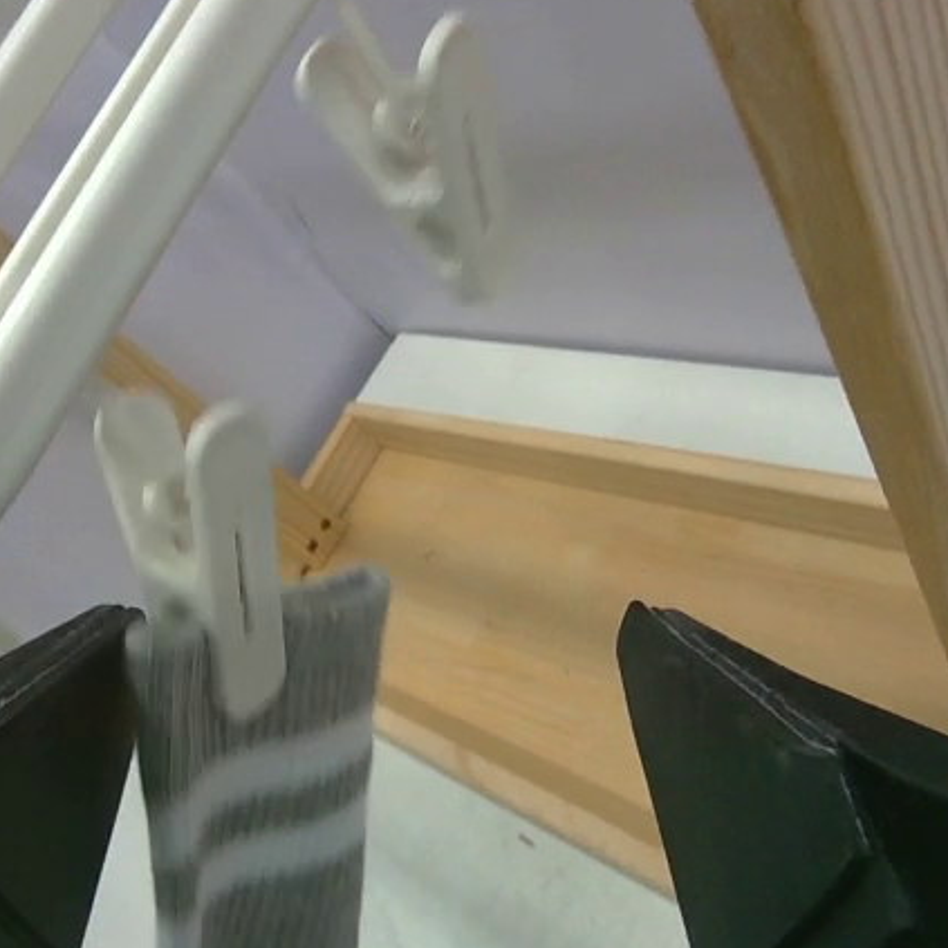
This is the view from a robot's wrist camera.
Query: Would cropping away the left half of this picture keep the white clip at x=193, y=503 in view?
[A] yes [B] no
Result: B
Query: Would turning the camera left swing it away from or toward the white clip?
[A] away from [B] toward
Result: B
